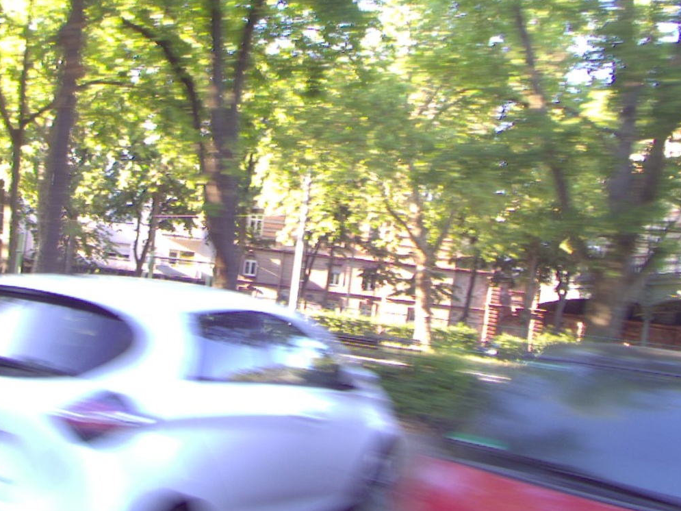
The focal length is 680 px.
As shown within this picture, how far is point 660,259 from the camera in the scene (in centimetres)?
1396

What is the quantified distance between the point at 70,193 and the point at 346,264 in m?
51.4

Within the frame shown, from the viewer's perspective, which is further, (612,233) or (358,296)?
(358,296)

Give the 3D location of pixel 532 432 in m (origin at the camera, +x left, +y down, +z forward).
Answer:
(-0.95, 0.86, 3.52)

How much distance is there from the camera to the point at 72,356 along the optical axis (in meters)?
2.62

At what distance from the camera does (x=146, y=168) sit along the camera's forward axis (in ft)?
142

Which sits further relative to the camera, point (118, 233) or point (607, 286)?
point (118, 233)

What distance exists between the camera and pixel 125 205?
4970cm

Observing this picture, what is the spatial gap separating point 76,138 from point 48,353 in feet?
12.6

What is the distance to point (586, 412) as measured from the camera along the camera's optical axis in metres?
3.31

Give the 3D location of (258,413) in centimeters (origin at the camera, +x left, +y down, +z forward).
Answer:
(42, 77, 337)

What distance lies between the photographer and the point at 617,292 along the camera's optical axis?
1415 cm

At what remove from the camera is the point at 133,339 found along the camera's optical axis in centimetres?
282

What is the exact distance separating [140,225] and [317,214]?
28.4m

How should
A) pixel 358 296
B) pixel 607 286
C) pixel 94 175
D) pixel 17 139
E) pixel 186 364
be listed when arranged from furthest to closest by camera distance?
pixel 358 296, pixel 94 175, pixel 17 139, pixel 607 286, pixel 186 364

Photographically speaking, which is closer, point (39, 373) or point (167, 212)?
point (39, 373)

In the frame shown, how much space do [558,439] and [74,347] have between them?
2.50 m

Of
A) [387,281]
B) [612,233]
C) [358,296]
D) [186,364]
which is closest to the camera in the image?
[186,364]

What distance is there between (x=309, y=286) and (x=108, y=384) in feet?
180

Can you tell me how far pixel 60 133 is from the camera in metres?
6.05

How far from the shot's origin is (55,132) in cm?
602

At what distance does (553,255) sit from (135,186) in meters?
26.2

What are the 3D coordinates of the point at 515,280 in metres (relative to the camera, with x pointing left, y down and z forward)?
(-12.07, 1.80, 50.10)
